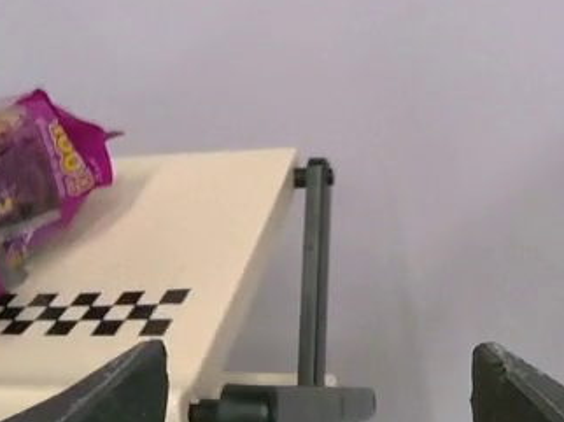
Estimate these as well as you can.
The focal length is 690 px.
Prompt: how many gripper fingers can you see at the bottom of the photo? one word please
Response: two

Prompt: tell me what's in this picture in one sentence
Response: a shiny purple packet sits on a cream surface with a black checkered strip and a grey metal frame at its side, in front of a plain pale wall, with dark gripper fingers at the bottom edges.

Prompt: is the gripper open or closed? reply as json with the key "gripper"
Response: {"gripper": "open"}

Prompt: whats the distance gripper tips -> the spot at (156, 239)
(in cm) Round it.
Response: 25 centimetres

